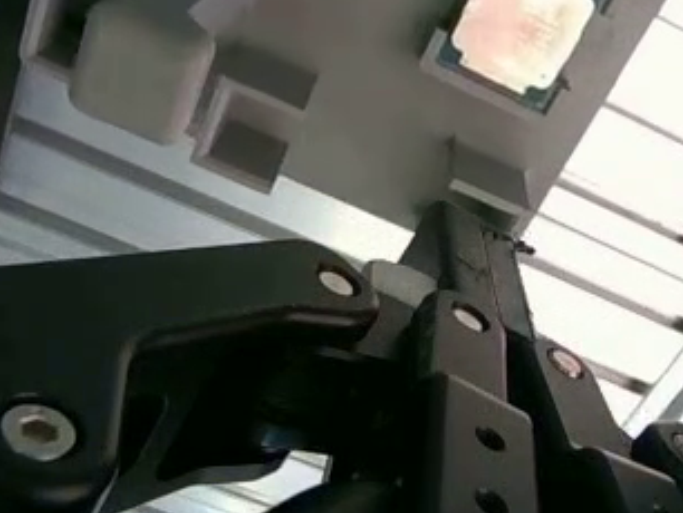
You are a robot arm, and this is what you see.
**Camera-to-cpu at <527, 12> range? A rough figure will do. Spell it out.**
Thirty-two centimetres

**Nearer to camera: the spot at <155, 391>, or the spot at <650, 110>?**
The spot at <155, 391>

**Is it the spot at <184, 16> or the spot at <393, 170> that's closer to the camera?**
The spot at <184, 16>

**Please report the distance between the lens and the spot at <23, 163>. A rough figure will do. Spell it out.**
Forty centimetres

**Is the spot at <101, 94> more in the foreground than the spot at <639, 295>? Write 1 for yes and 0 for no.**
1

